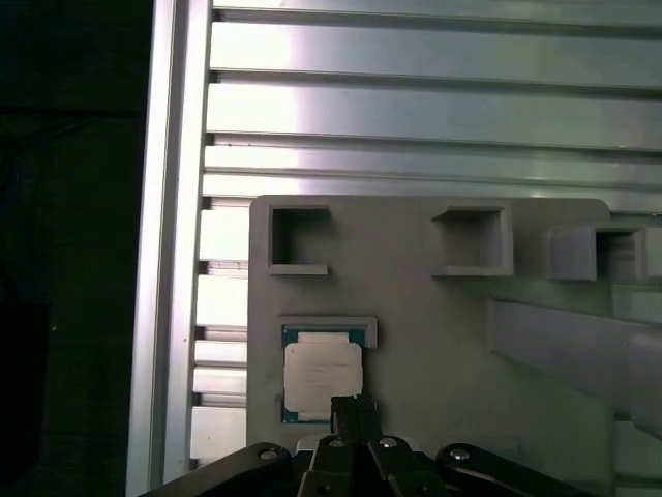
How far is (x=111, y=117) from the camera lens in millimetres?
1087

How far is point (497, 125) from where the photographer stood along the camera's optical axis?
0.839 ft

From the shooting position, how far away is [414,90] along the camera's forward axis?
0.26 metres

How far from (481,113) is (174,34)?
0.656 ft

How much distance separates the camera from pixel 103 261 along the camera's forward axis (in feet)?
3.59

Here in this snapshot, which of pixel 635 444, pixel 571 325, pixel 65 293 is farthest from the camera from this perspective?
pixel 65 293

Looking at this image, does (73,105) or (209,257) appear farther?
(73,105)

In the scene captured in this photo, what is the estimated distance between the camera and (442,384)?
0.797ft

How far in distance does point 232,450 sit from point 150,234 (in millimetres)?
141

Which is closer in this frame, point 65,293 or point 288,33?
point 288,33

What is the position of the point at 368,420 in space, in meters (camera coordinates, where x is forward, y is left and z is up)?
(0.135, -0.013, -0.055)

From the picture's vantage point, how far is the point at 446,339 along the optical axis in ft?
0.80

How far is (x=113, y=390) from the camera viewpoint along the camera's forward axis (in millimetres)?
1080

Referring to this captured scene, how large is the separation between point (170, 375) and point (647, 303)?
0.975 feet

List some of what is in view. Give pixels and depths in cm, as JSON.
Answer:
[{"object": "cpu", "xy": [323, 376], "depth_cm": 22.8}]

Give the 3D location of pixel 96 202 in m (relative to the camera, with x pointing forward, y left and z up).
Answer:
(1.100, 0.627, 0.136)

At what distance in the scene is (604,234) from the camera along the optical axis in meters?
0.22

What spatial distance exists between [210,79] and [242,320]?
0.502ft
